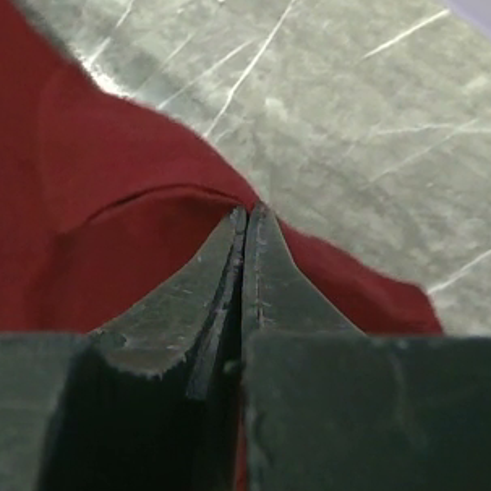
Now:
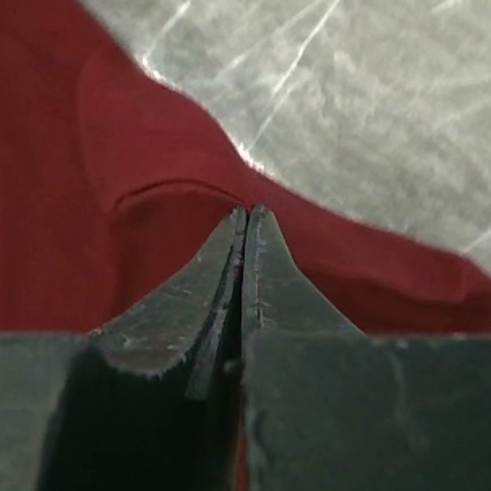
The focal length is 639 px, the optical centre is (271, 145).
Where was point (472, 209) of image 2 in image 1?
[410, 267]
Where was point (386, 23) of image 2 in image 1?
[320, 66]
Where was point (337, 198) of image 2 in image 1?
hidden
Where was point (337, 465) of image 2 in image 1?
on the gripper
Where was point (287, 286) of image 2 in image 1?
on the gripper
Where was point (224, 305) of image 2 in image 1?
on the gripper
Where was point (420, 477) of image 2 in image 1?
on the gripper
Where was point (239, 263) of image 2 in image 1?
on the gripper
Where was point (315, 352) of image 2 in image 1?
on the gripper
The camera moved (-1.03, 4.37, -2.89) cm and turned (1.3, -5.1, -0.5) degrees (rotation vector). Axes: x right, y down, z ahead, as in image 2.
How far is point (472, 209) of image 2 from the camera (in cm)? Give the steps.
In image 1: (410, 267)
Lens distortion: small
Without the rotation = (410, 267) rotated by (-1.3, 5.1, 0.5) degrees = (471, 287)
Parallax in y = 287 - 209 = 78 px
Pixels from centre = 287 - 145 = 142 px
Depth = (focal length * move down - pixels from centre * move ahead) / parallax = (639 * 4.37 - 142 * (-2.89)) / 78 = (2792.43 - (-410.38)) / 78 = 3202.81 / 78 = 41.1 cm
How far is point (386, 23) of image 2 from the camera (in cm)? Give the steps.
In image 1: (320, 66)
Lens distortion: small
Without the rotation = (320, 66) rotated by (-1.3, 5.1, 0.5) degrees = (378, 81)
Parallax in y = 81 - 23 = 58 px
Pixels from centre = 81 - 145 = -64 px
Depth = (focal length * move down - pixels from centre * move ahead) / parallax = (639 * 4.37 - (-64) * (-2.89)) / 58 = (2792.43 - 184.96) / 58 = 2607.47 / 58 = 45.0 cm
